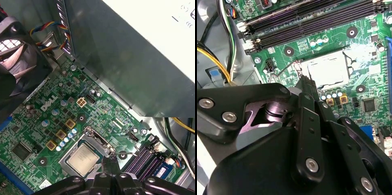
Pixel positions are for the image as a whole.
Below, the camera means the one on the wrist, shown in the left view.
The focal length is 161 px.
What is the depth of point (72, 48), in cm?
20.2
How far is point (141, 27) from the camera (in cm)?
8.7
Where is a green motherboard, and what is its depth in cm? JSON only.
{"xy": [35, 134], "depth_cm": 21.1}
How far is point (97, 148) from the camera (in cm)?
21.2
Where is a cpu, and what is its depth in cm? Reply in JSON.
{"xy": [84, 159], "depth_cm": 20.9}
